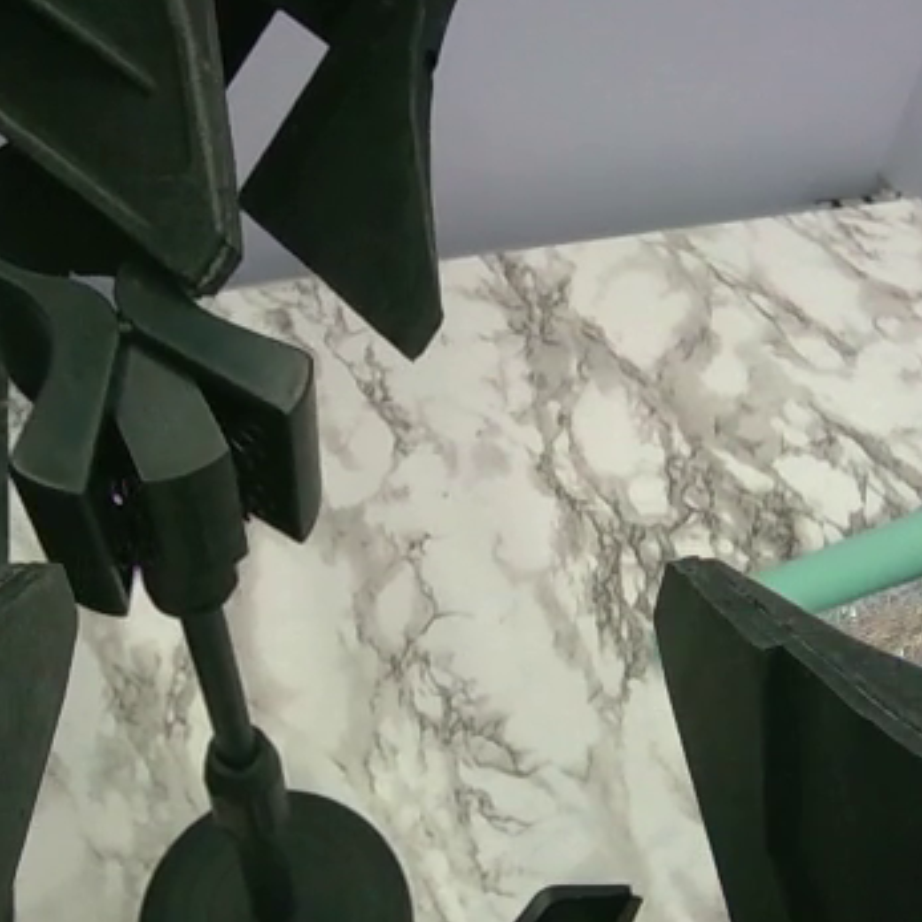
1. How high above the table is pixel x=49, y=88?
34.4 centimeters
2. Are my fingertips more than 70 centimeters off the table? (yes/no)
no
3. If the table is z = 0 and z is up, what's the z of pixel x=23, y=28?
35.1 centimeters
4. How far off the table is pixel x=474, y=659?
0.0 centimeters
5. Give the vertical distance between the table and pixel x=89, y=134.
34.0 centimeters
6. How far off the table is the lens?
43.8 centimeters
